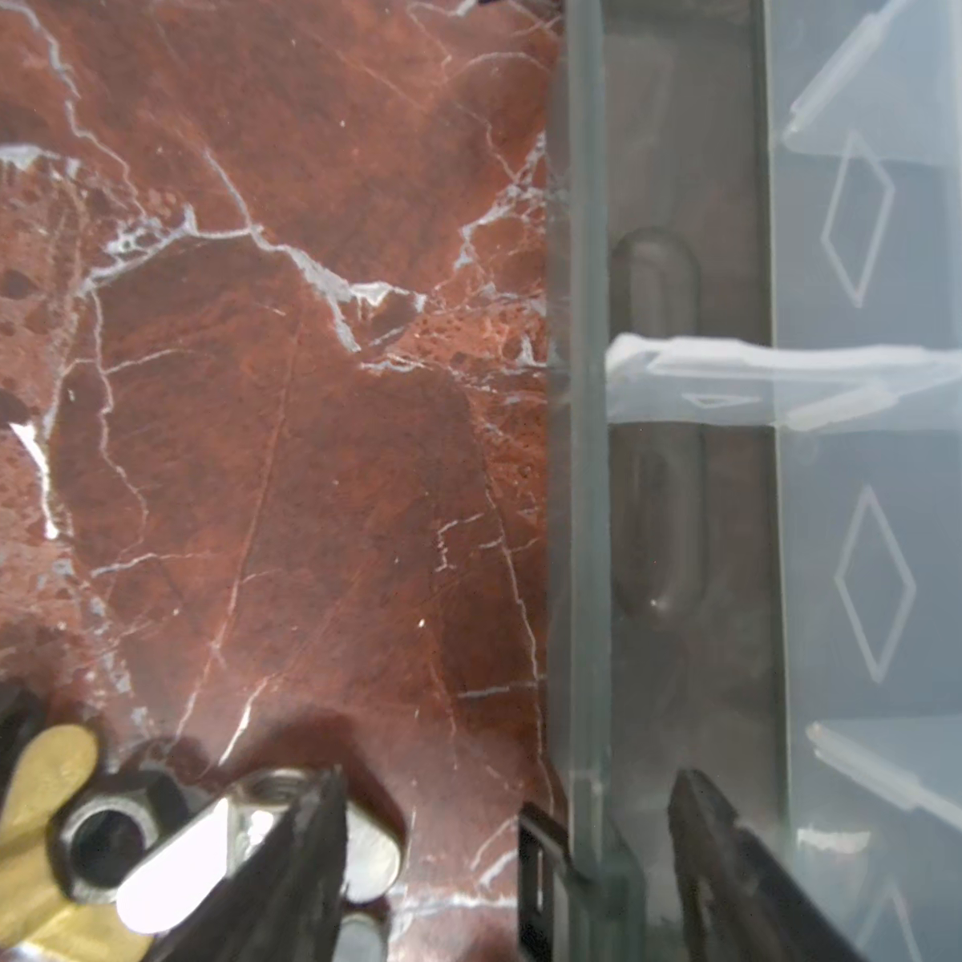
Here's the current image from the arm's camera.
check: width of the large silver hex nut located at column 134, row 810 < 3 cm?
yes
